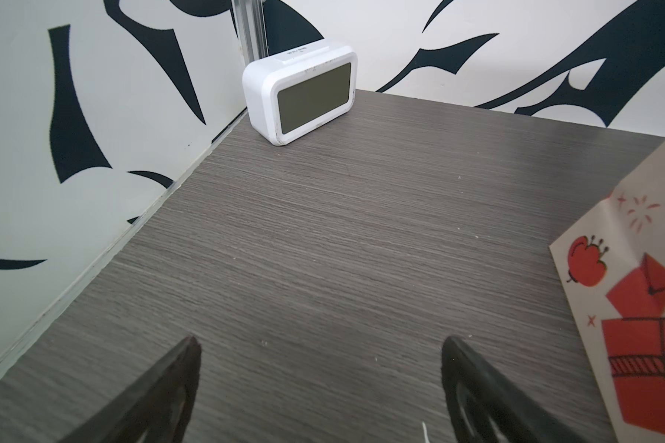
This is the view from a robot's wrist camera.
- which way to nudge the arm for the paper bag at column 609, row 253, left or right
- That's right.
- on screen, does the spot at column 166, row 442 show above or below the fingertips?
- The spot at column 166, row 442 appears below the fingertips in the camera image.
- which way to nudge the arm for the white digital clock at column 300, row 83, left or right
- That's left.
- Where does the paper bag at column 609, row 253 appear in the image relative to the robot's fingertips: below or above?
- In the image, the paper bag at column 609, row 253 is above the robot's fingertips.
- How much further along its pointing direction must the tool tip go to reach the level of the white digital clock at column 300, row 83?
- 22.4 cm.
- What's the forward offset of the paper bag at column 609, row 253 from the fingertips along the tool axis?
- I'd say 6.2 cm.
